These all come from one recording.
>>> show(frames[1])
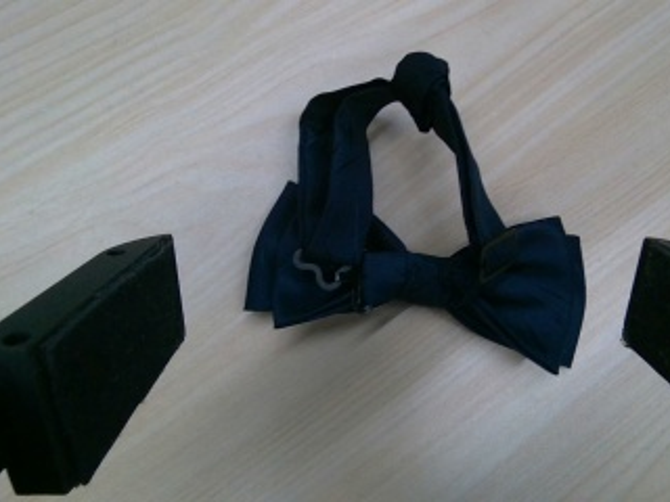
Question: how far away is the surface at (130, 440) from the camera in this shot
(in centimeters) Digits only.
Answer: 15.6

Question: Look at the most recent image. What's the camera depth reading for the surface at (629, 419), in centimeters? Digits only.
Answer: 15.4

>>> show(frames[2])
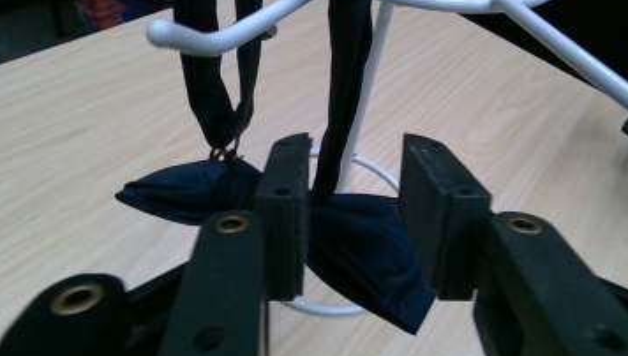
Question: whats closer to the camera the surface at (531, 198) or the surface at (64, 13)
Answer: surface at (531, 198)

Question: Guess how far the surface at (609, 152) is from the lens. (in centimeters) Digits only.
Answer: 37.4

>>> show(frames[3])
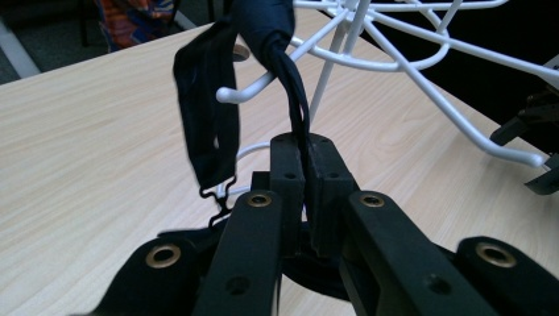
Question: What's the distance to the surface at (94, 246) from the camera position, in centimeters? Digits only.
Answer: 24.1

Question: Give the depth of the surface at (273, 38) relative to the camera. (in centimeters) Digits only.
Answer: 9.1

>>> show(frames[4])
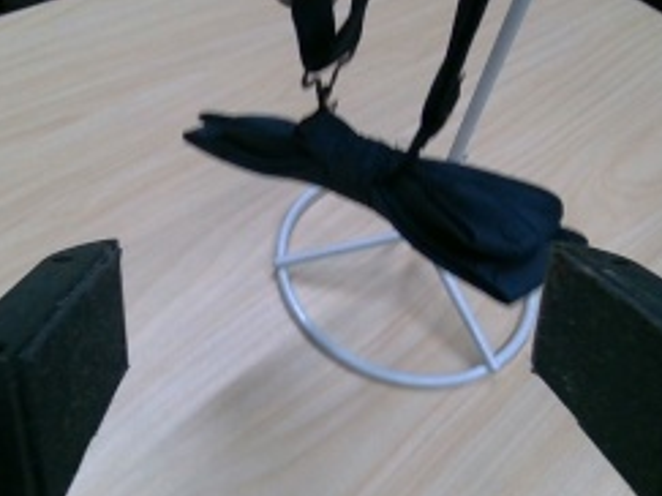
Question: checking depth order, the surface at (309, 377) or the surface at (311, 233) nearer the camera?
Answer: surface at (309, 377)

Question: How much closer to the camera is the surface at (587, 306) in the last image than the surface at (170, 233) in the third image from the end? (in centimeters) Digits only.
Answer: 17.3

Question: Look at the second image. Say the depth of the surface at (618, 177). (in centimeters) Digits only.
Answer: 35.4

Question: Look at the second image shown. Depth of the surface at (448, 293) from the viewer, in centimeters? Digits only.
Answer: 8.3

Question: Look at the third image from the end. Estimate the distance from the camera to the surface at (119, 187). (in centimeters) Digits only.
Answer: 28.4

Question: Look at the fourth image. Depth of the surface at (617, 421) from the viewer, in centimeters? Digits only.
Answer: 8.7

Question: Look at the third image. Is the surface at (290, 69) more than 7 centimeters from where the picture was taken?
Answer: yes

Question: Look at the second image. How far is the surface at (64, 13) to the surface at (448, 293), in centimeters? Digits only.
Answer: 172.6

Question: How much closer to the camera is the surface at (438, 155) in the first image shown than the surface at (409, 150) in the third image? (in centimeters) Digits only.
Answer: 21.2

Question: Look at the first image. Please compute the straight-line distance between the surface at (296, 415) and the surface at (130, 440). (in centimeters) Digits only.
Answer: 5.5

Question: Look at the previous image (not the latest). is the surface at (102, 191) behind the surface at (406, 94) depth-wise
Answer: no

